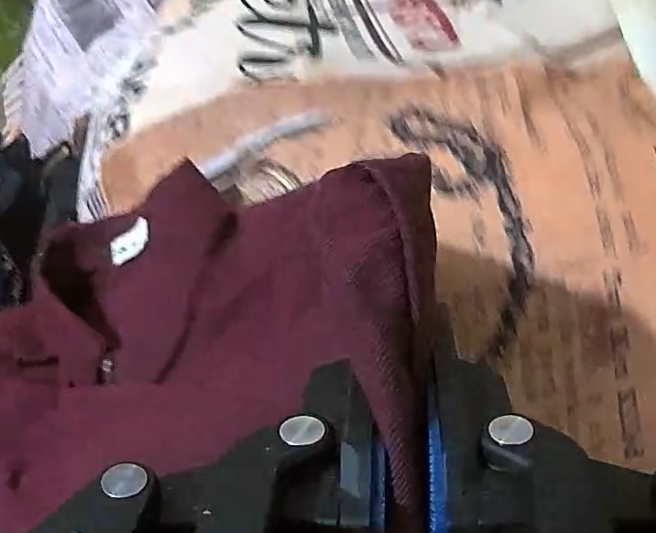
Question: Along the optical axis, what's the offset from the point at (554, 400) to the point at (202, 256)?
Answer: approx. 4.8cm

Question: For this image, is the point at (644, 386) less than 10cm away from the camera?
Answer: no

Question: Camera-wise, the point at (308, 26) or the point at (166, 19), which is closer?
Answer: the point at (308, 26)

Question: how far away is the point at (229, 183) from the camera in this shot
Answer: approx. 31.9cm

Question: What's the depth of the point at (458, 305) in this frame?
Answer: approx. 22.5cm

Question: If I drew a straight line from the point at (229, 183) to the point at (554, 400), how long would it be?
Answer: approx. 21.0cm

